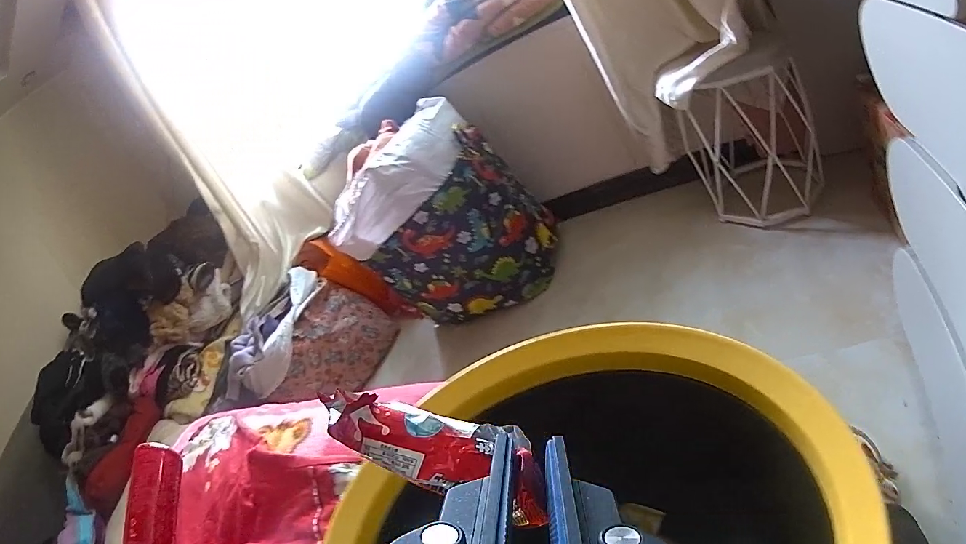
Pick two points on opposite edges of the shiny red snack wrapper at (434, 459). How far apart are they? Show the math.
Physical size ≈ 2.5 cm
Edges: (422, 489), (451, 418)
Size in pixels = √((451 - 422)² + (489 - 418)²) = 77 px
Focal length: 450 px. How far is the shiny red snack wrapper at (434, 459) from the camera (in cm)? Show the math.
Depth = focal length · physical size / size in pixels = 450 · 2.5 / 77 = 14.6 cm
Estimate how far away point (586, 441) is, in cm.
28.3
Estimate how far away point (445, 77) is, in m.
1.205
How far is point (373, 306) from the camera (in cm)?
162.8
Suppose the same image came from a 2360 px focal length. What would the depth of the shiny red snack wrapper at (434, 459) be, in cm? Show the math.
Depth = focal length · physical size / size in pixels = 2360 · 2.5 / 77 = 76.6 cm
